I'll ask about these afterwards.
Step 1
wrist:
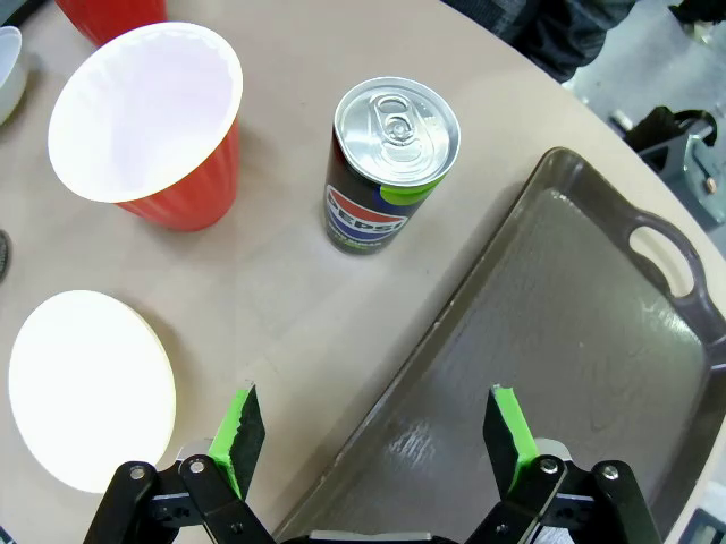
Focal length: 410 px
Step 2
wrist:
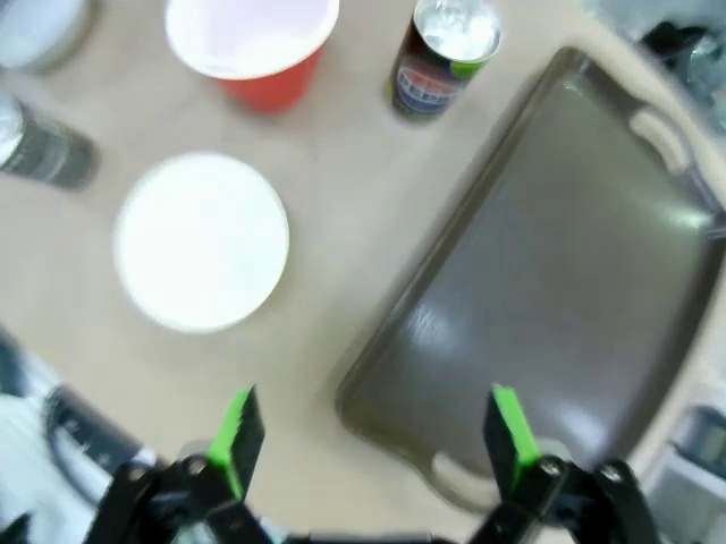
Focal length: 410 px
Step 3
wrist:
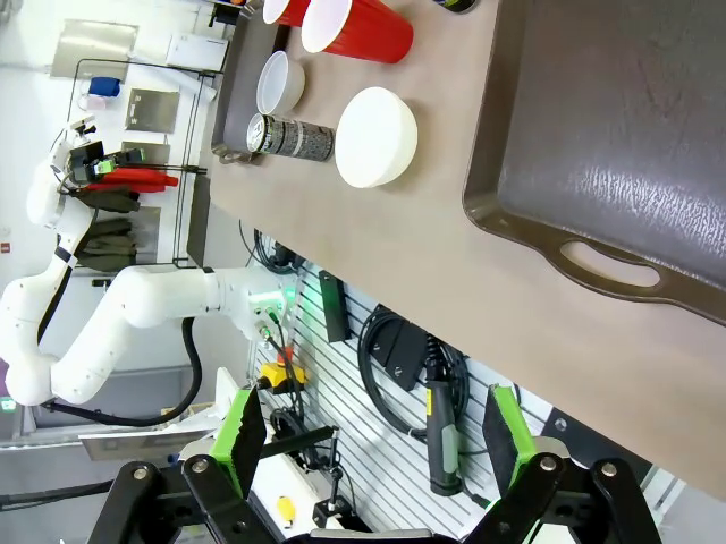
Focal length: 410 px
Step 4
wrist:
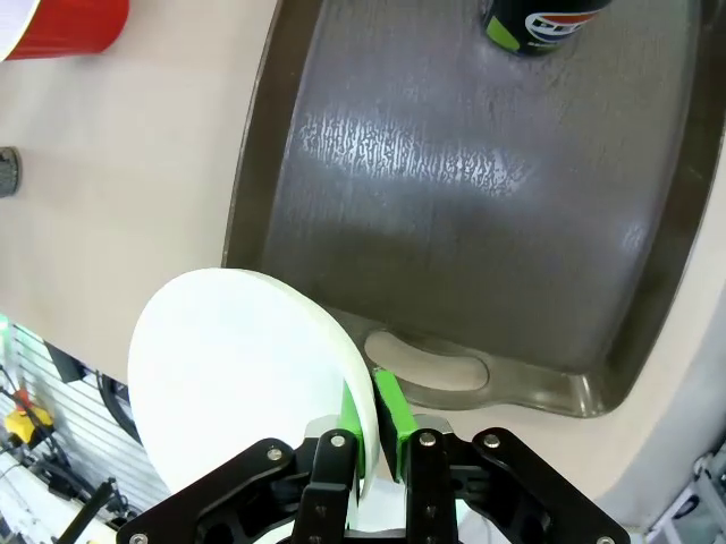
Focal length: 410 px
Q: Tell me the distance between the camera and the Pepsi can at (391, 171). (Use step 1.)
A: 14.8 cm.
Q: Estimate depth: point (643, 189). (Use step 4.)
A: 21.6 cm.
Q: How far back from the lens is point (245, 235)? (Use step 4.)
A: 25.5 cm.
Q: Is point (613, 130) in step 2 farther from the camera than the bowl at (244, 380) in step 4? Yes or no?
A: Yes.
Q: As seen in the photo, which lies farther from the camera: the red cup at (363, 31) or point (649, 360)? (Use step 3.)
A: The red cup at (363, 31).
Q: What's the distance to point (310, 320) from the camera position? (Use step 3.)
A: 89.5 cm.
